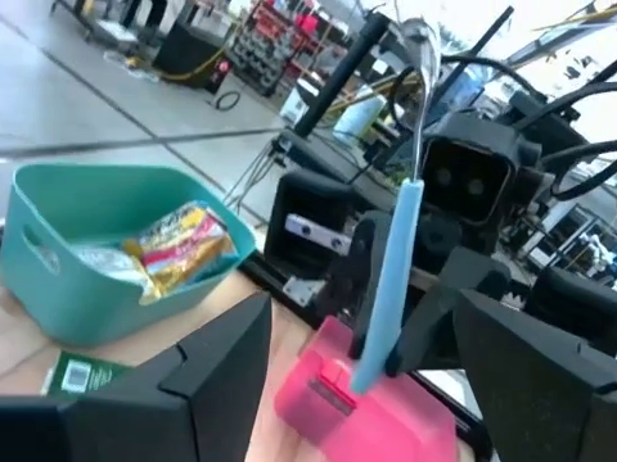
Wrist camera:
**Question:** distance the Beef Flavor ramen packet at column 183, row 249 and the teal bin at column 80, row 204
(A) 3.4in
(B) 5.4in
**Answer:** B

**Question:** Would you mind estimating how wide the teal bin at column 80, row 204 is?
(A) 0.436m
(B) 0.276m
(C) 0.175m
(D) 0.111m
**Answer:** B

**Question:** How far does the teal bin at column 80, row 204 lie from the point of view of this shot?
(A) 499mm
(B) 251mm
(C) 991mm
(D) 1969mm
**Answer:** A

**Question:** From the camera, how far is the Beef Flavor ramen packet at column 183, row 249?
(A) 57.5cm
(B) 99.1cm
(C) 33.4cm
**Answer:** A

